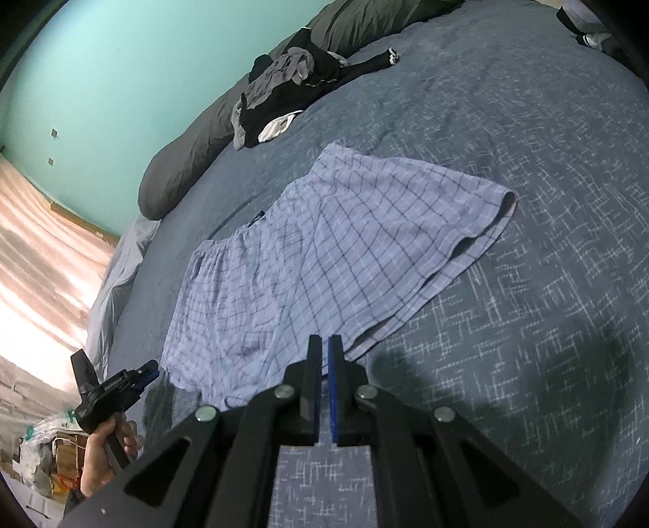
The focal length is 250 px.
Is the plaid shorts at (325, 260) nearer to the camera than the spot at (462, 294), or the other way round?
The spot at (462, 294).

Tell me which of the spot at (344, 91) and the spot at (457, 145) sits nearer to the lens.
The spot at (457, 145).

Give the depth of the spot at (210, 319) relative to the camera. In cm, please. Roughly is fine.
~30 centimetres.

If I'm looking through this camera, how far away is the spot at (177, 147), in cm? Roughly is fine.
~89 centimetres.

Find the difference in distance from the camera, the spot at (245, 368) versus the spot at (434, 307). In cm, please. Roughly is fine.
~7 centimetres.

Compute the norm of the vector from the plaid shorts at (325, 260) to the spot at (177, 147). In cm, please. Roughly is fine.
~112 centimetres.

